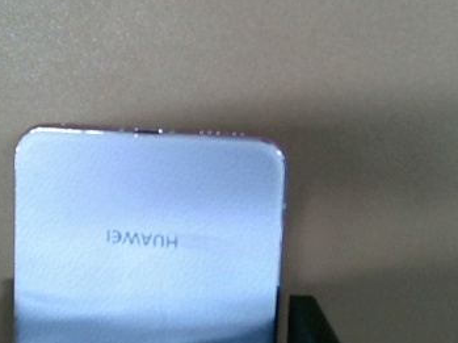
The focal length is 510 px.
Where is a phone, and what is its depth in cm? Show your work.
Location: (150, 229)
Opposite edges: (14, 270), (277, 287)
Span in pixels = √((277 − 14)² + (287 − 270)²) = 264 px
Physical span ≈ 7.4 cm
Depth = focal length × physical span ÷ span in pixels = 510 × 7.4 ÷ 264 = 14.3 cm
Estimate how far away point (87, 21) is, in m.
0.154
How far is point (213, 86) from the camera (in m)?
0.152
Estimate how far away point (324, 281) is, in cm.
15.4
